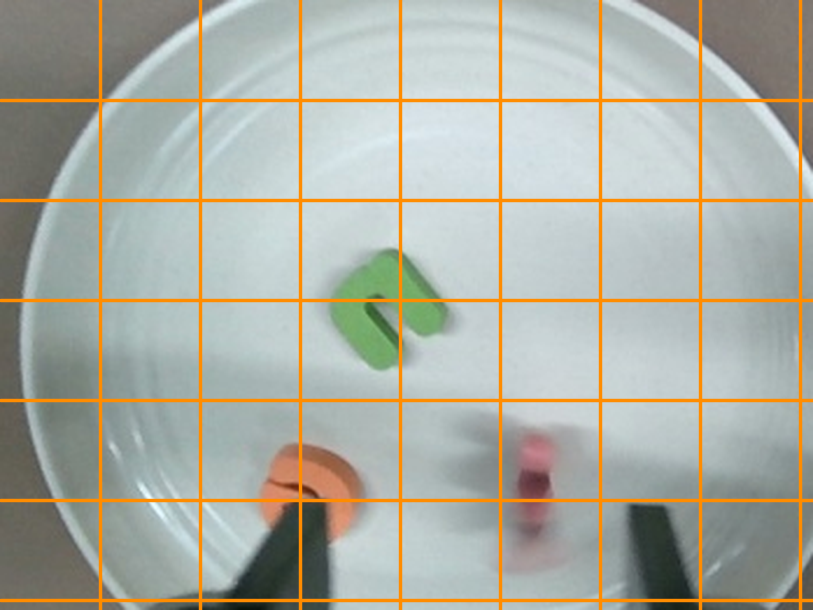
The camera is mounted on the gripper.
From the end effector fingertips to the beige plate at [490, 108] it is 102 mm.
